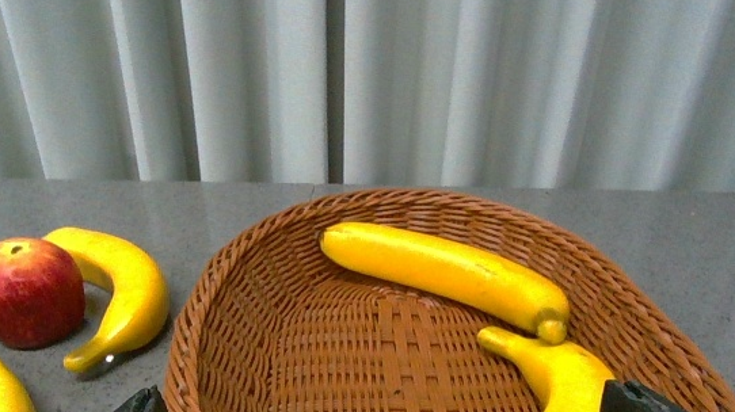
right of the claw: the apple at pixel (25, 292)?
No.
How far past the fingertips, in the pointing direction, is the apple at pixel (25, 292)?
214 mm.
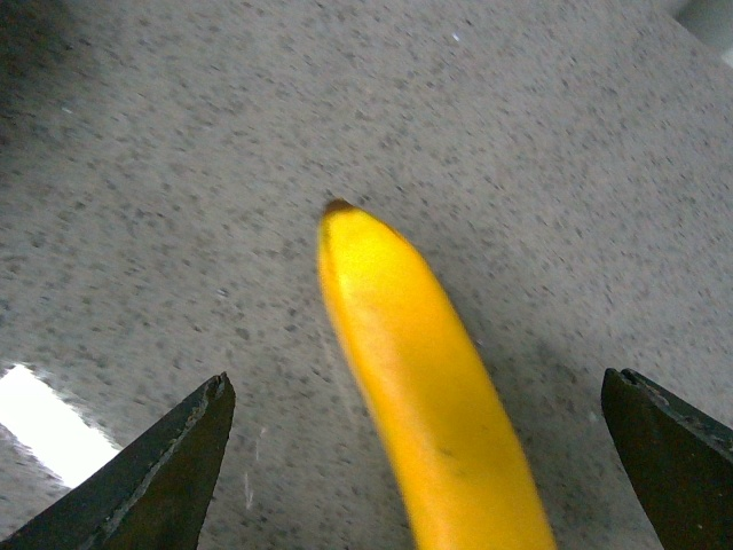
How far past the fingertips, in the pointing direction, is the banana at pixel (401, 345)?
16 mm.
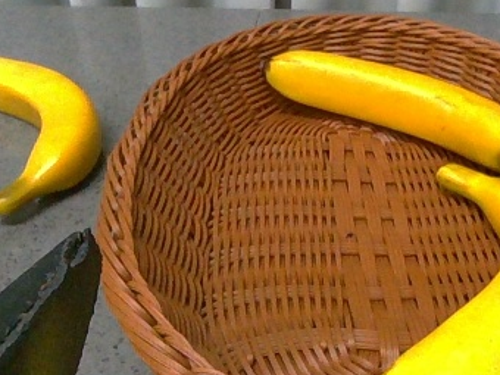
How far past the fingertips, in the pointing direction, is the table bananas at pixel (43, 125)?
243 mm.
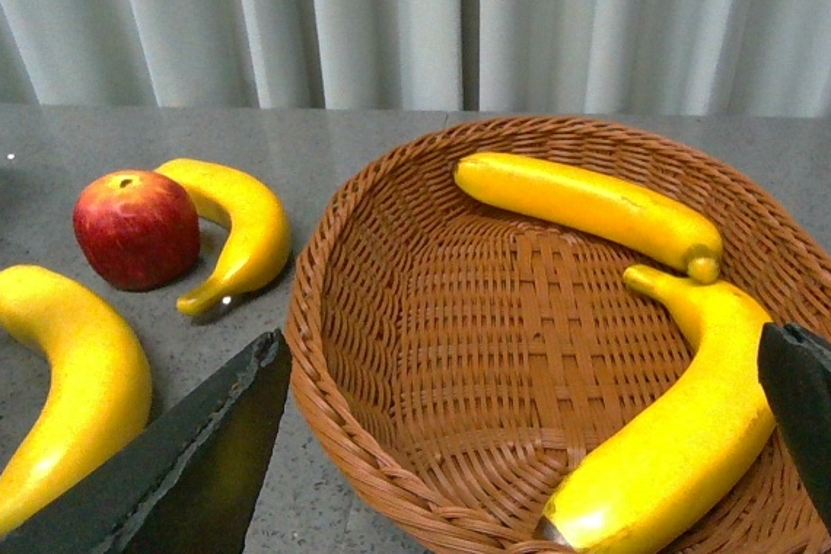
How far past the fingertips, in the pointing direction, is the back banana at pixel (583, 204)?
248 mm.
